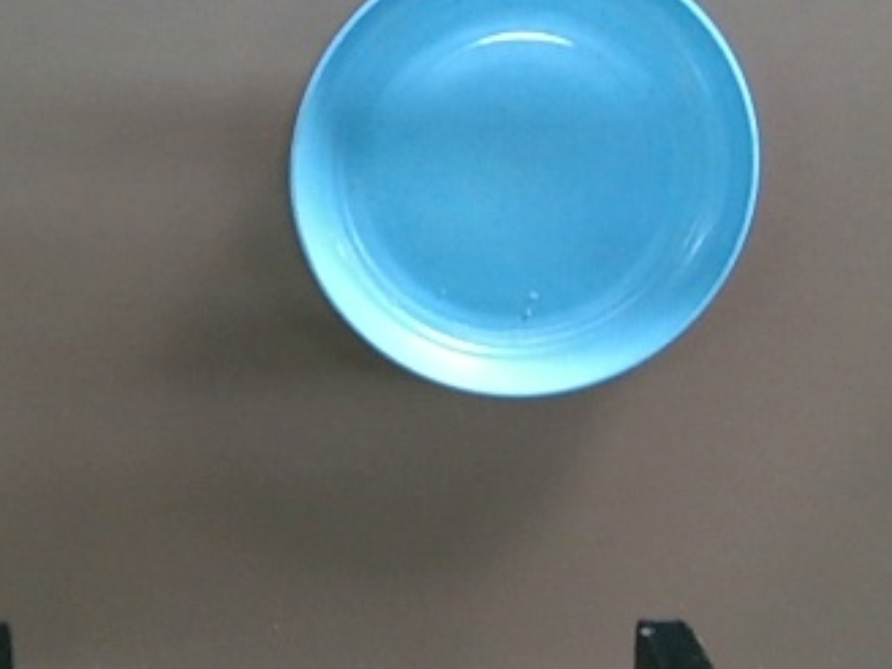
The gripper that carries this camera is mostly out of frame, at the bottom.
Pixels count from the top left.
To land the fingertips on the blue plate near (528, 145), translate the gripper 6.8cm right, 7.9cm up and 30.7cm forward.
